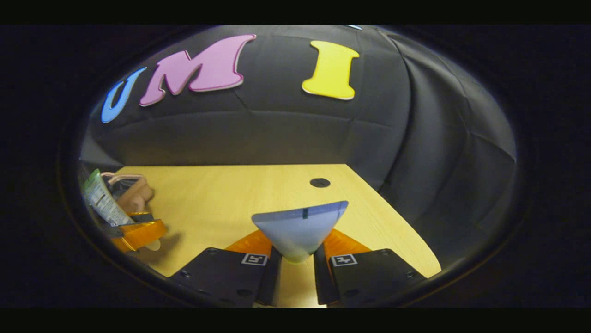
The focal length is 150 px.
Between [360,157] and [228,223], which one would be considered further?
[360,157]

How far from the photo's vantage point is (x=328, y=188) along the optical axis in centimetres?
39.3

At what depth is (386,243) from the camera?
0.208 metres

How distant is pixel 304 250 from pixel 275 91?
16.13 inches

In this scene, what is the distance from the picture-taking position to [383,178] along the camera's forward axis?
2.242 ft

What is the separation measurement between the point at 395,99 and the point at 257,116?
0.547 metres

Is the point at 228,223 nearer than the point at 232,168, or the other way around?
the point at 228,223

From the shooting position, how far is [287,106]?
0.386 metres

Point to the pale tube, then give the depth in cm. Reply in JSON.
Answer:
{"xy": [298, 229], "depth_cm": 7.3}

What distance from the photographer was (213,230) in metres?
0.224

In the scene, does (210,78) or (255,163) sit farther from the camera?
(255,163)

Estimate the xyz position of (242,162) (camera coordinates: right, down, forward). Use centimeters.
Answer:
(-17.9, -2.9, 47.0)

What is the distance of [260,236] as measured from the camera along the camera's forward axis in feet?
0.352

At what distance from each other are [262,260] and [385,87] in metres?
0.647

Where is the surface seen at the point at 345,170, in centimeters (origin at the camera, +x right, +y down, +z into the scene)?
(17.6, 0.1, 50.9)

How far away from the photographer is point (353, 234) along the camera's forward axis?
0.778 ft

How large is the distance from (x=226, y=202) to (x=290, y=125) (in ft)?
0.985

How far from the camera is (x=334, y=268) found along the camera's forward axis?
0.061 meters
